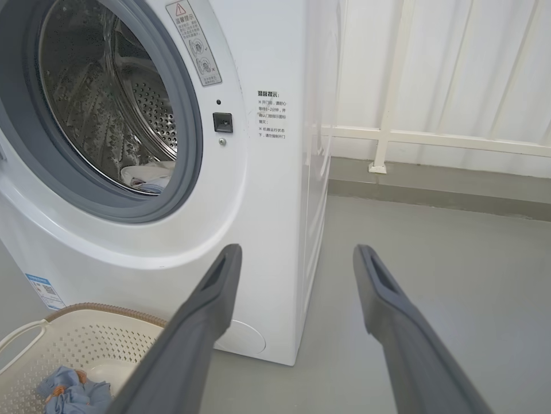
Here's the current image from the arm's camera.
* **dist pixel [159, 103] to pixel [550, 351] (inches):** 38
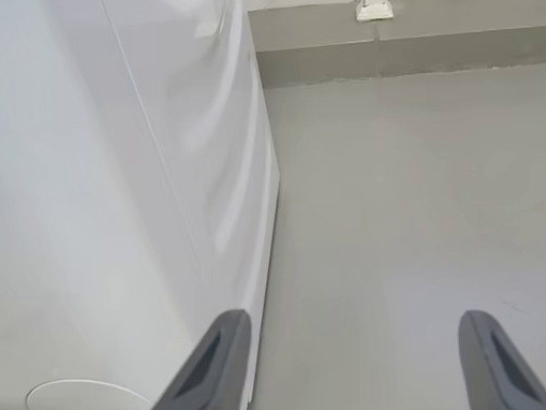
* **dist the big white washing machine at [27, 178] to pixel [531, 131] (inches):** 27
